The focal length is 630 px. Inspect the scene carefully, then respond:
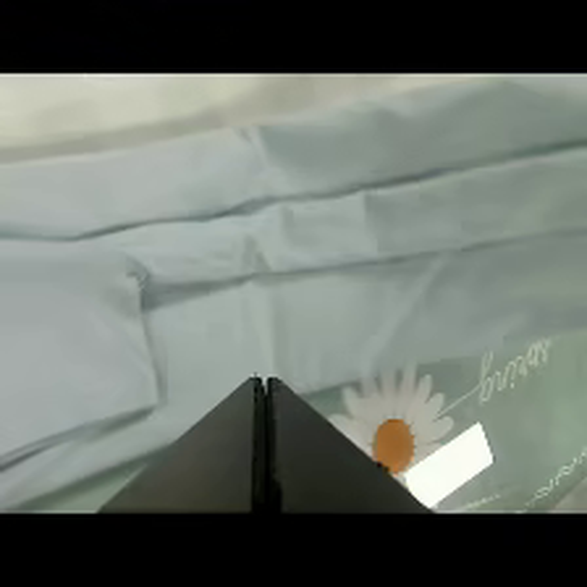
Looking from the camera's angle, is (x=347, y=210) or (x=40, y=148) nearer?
(x=40, y=148)

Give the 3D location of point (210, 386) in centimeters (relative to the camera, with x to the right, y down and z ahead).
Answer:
(-3.9, 5.2, 39.2)

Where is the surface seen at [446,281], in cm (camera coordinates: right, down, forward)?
(13.8, -1.8, 50.1)

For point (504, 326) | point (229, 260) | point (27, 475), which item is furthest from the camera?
point (504, 326)

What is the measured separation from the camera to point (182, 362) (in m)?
0.386

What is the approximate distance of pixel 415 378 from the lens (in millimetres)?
473

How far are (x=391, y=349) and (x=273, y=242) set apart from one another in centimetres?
12.1

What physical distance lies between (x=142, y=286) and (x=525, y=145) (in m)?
0.380

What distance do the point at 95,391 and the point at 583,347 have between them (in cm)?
43.7

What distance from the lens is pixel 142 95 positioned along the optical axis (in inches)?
15.37

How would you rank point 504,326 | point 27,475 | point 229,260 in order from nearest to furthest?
1. point 27,475
2. point 229,260
3. point 504,326

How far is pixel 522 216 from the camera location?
0.549 m

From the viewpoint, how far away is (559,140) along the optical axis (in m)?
0.587

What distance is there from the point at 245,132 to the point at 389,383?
8.11 inches

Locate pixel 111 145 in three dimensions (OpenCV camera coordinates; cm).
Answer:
(-9.7, -9.5, 37.8)

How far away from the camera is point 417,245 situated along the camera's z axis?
1.610ft

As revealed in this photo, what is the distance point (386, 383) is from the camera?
45.9 cm

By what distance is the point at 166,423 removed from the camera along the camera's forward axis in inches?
14.78

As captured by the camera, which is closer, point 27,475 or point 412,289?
point 27,475

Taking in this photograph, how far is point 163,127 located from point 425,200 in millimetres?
219

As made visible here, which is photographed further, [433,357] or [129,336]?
[433,357]

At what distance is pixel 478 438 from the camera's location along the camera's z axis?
0.496 metres

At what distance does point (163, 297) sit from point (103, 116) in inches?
4.49
